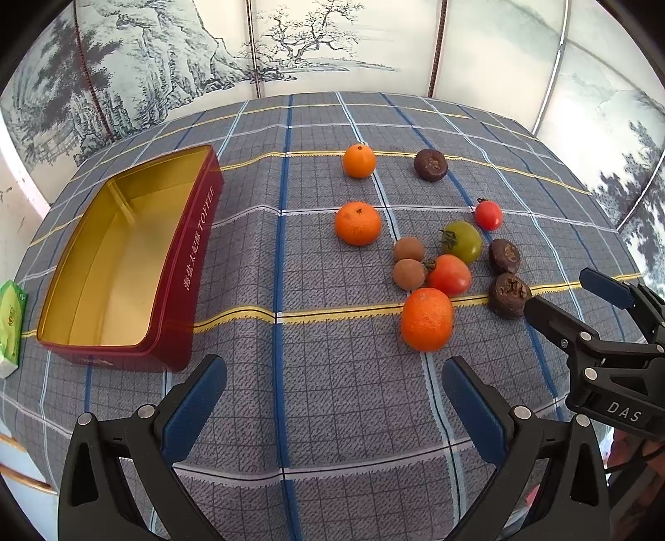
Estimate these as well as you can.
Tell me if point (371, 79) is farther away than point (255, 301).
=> yes
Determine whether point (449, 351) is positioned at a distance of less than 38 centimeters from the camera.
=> yes
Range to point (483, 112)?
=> around 48.8 centimeters
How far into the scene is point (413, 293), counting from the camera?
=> around 15.7 centimeters
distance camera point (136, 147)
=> around 37.9 centimeters
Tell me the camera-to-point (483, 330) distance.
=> around 17.6 centimeters
